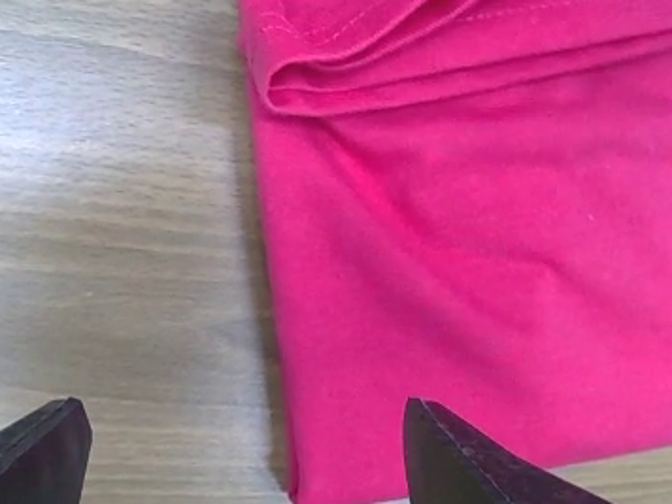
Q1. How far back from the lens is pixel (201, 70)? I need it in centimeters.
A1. 22 centimeters.

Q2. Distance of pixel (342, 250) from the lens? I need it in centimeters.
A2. 23 centimeters from the camera.

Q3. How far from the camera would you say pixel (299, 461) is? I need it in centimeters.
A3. I'd say 23 centimeters.

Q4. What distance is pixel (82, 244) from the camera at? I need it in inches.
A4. Pixel (82, 244) sits about 9 inches away.

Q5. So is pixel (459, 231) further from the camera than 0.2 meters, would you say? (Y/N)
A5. Y

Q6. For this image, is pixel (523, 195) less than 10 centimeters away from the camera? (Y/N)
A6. N

